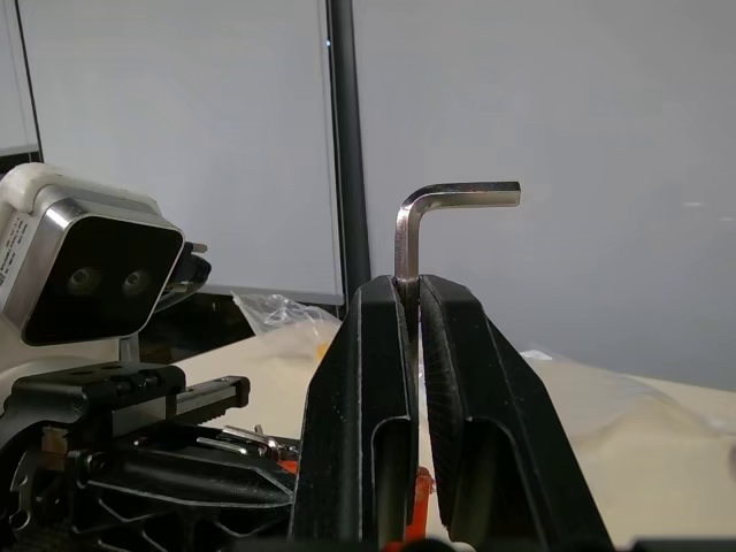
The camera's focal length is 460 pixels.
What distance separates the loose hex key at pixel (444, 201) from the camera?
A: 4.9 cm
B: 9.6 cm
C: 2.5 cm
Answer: B: 9.6 cm
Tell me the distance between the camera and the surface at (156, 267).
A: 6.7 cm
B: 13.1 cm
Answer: B: 13.1 cm
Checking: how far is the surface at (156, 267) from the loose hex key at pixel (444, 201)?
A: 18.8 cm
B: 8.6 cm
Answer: B: 8.6 cm
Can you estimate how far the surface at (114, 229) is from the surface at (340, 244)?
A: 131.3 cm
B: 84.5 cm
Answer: B: 84.5 cm
